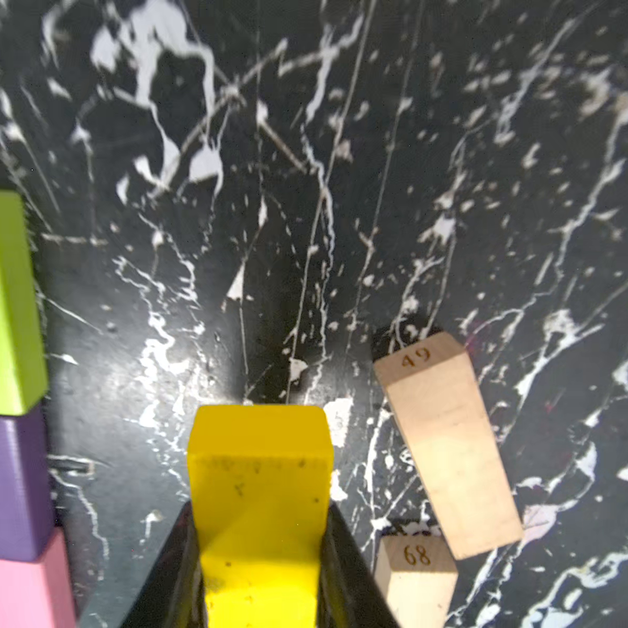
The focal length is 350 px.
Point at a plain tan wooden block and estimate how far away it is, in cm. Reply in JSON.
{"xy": [426, 376], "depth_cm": 10.2}
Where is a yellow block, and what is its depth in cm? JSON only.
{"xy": [258, 450], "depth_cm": 7.1}
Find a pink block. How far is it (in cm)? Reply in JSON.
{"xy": [25, 592], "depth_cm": 13.5}
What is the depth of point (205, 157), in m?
0.096
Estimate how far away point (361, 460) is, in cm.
13.0
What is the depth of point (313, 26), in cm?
8.6
